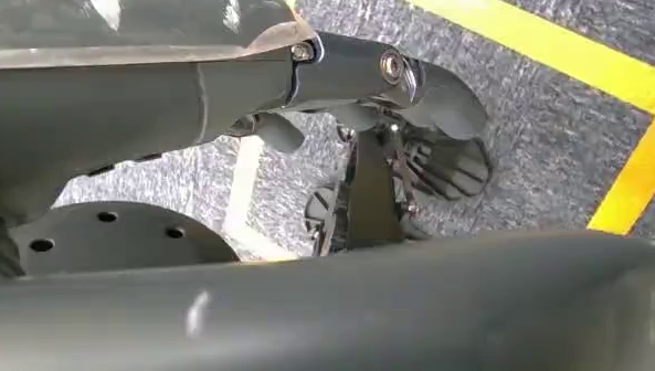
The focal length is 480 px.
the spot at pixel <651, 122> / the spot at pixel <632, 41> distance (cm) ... 8.8
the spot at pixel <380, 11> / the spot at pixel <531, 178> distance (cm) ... 28.4
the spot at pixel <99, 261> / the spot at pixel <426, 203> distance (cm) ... 52.6
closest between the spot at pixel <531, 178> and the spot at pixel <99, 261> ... spot at pixel <99, 261>
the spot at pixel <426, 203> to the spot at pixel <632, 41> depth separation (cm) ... 19.1
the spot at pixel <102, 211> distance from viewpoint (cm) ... 23.3
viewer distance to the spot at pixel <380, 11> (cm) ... 62.0
